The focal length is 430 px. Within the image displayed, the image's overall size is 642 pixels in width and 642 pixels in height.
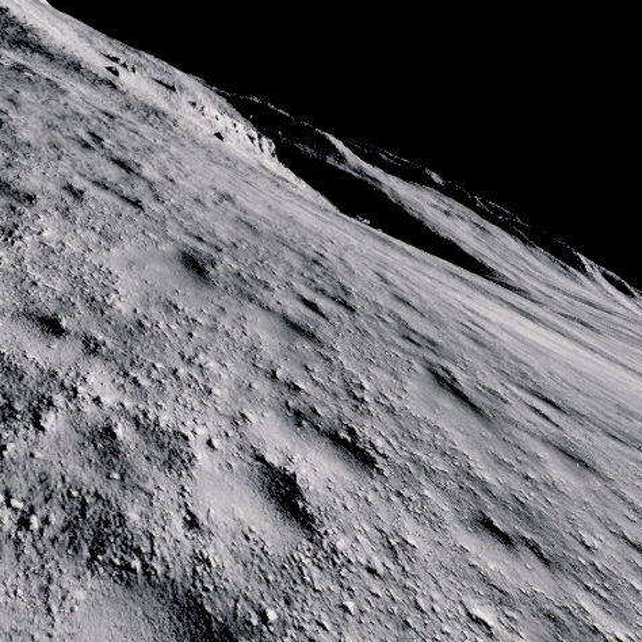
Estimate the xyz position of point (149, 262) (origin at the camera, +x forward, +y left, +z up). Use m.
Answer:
(5.40, 2.23, 0.77)

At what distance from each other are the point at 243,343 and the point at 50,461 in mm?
2532

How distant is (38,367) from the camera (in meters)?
2.87

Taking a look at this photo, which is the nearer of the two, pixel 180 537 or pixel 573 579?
pixel 180 537

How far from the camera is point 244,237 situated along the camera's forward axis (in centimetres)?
867

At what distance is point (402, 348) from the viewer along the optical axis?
7149 millimetres

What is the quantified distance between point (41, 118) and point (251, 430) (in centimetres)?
1018

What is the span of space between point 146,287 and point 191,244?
221 cm

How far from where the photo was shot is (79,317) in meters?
3.64

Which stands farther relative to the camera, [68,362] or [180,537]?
[68,362]

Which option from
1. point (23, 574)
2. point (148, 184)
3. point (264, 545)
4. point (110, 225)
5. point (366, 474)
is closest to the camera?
point (23, 574)

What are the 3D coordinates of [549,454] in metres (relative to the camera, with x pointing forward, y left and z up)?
(6.05, -2.95, -1.74)

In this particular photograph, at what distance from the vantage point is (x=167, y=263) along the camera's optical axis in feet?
18.5

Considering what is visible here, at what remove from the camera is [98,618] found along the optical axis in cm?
178

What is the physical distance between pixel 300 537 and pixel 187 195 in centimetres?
859

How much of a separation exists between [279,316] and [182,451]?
3.17 meters

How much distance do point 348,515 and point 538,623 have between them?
1435mm

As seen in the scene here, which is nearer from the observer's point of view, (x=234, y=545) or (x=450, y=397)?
(x=234, y=545)

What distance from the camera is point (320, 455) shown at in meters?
3.62

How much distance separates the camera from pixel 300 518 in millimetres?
2882

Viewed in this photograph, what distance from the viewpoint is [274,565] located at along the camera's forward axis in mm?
2458

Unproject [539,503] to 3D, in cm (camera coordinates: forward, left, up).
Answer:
(473, -221, -186)

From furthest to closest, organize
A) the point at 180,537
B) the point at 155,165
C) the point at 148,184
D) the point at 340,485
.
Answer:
the point at 155,165
the point at 148,184
the point at 340,485
the point at 180,537
